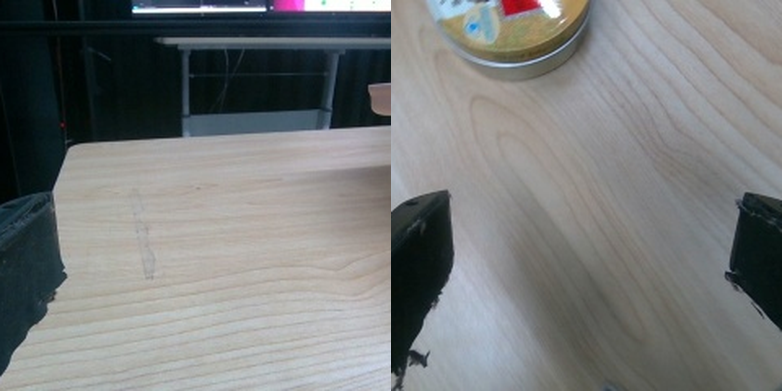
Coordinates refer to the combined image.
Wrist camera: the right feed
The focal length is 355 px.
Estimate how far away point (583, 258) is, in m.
0.150
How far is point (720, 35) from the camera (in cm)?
16.4
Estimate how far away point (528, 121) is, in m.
0.160
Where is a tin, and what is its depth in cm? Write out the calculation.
Location: (508, 31)
Edge pixels: (448, 39), (579, 39)
Apparent size = 579 - 448 = 131 px
Physical size: about 5.3 cm
Depth = focal length * physical size / apparent size = 355 * 5.3 / 131 = 14.4 cm
